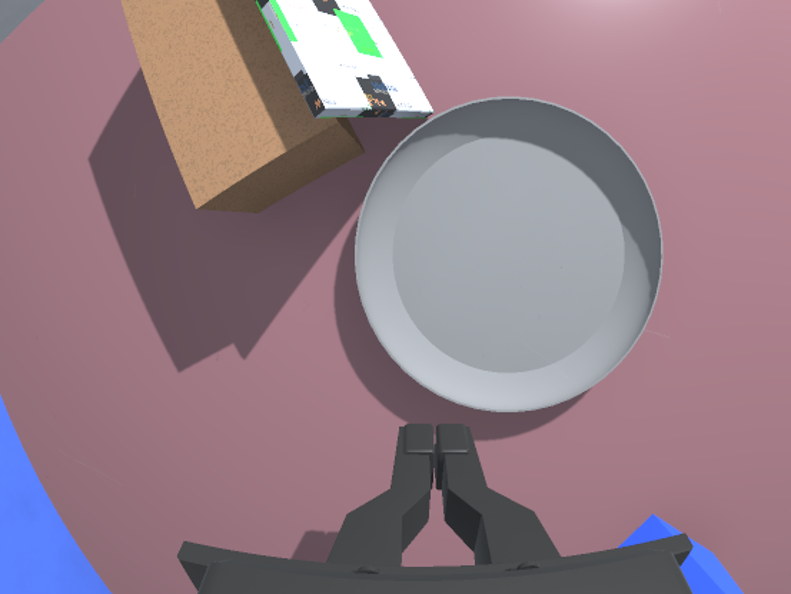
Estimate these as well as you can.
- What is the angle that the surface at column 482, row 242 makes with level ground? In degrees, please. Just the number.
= 0
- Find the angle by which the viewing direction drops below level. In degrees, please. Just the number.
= 80
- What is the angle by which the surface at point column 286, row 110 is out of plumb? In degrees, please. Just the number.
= 90
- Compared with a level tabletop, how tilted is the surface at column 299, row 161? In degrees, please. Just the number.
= 90
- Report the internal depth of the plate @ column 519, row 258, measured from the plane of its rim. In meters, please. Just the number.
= 0.012
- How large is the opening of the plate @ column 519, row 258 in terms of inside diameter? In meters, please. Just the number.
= 0.144
